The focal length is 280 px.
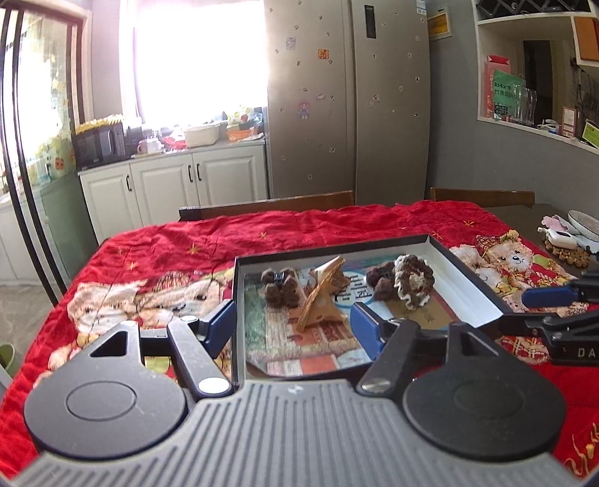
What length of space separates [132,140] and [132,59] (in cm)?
76.2

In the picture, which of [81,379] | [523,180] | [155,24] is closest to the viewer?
[81,379]

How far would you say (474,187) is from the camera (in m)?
1.205

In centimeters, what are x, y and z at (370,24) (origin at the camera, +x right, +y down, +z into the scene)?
(38.2, -110.1, 109.1)

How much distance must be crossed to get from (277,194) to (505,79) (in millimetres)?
1292

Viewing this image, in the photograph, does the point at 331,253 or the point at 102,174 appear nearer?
the point at 331,253

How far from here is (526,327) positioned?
0.474 ft

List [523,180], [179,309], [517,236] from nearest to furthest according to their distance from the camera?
[179,309]
[517,236]
[523,180]

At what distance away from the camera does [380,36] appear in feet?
3.693

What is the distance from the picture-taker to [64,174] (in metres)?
1.481

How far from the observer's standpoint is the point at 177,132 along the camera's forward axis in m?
1.771

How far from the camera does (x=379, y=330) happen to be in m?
0.106

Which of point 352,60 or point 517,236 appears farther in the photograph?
point 352,60

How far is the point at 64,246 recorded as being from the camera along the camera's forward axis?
1529 millimetres

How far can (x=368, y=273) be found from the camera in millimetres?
365

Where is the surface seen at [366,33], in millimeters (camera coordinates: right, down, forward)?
(357, -1049, 1112)

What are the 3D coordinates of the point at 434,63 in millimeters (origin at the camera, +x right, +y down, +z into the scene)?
(813, -1034, 1266)

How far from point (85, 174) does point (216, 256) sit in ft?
5.822

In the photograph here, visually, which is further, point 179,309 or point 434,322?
point 179,309

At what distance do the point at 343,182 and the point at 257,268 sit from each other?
3.758 feet

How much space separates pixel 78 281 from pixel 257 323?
1.184ft

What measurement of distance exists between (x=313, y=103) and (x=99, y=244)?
1825 mm

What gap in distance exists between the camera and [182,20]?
5.020 feet
